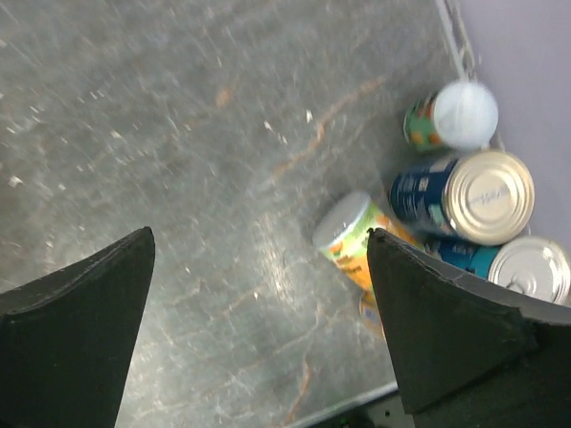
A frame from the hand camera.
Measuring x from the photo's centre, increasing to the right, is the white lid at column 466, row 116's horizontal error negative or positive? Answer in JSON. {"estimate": "positive"}
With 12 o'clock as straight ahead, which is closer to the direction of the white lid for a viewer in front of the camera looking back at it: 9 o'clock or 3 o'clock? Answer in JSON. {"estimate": "9 o'clock"}
